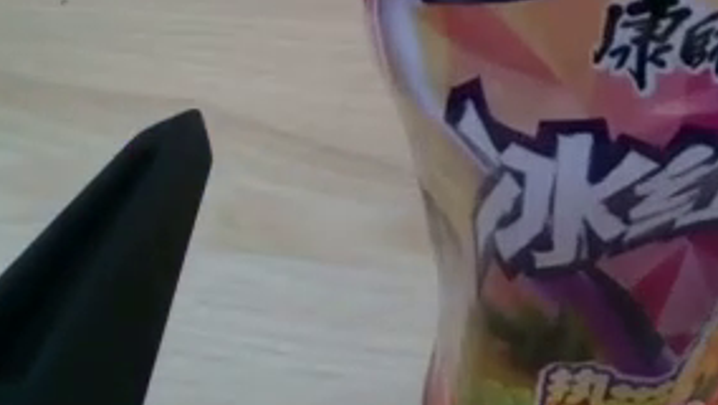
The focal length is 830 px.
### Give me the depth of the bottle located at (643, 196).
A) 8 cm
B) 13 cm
A

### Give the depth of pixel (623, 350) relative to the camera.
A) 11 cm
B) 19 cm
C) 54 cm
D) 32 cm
A

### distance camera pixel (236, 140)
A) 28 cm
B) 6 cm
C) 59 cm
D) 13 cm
A

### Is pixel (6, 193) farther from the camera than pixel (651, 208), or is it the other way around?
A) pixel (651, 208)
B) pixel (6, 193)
B

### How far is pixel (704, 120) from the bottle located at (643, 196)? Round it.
1 cm

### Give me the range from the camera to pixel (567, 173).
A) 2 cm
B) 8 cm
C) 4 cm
B

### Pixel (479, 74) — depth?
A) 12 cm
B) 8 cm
B

